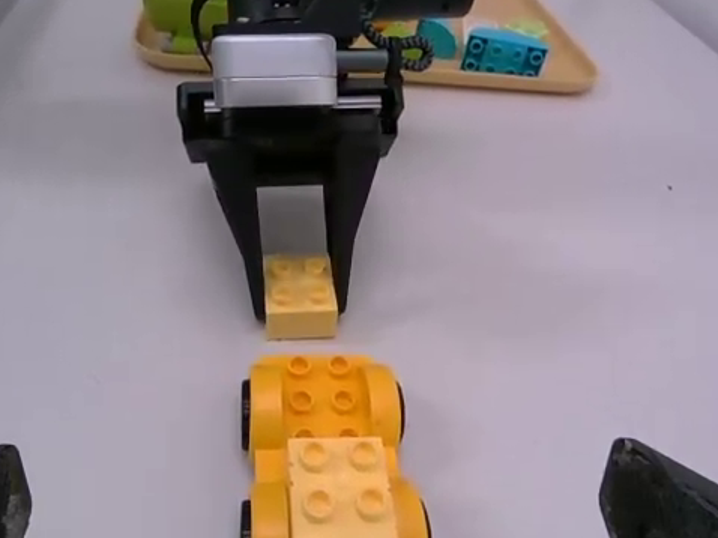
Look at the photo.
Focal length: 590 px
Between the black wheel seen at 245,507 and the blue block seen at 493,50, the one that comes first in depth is the black wheel.
